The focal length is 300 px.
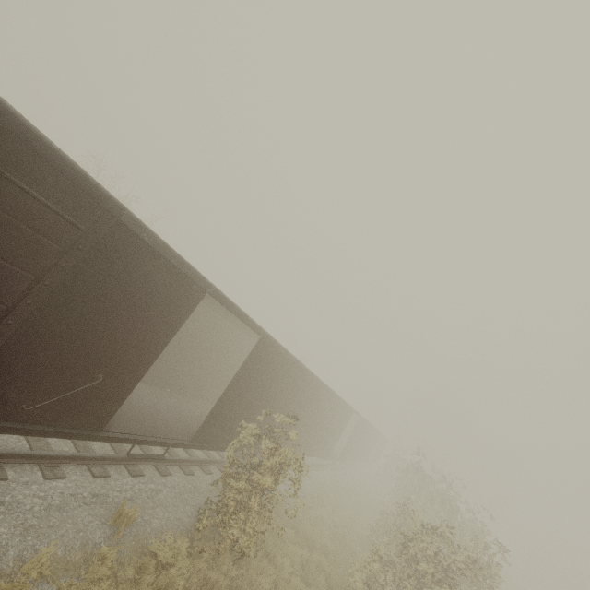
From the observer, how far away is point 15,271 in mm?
3896

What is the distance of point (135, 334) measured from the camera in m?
5.55

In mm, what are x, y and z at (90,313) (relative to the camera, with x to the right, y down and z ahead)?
(-3320, 307, 4797)

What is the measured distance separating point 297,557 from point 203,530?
132 inches

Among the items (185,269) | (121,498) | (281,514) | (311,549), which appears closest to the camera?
(185,269)

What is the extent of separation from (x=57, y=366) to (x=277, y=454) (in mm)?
4928

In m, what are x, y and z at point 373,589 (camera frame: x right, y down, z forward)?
(2.32, 8.68, 8.70)

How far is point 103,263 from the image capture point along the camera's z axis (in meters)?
4.67

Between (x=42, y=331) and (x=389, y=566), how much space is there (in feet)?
38.0

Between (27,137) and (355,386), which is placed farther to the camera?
(355,386)

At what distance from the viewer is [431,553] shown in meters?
8.32

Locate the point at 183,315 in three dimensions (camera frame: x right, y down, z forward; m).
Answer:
(-2.36, 0.44, 6.27)

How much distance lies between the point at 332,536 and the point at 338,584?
3031 millimetres

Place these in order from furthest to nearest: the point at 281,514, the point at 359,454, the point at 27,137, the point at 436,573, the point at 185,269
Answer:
the point at 359,454
the point at 281,514
the point at 436,573
the point at 185,269
the point at 27,137

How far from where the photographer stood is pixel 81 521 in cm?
548

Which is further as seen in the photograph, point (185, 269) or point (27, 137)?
point (185, 269)

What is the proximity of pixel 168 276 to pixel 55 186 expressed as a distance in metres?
2.17

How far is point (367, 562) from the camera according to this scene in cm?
939

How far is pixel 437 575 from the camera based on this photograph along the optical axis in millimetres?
8398

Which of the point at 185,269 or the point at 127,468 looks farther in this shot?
the point at 127,468

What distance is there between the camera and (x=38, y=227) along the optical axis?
12.8 feet

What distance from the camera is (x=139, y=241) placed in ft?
16.2

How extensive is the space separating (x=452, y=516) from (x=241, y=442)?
1701cm
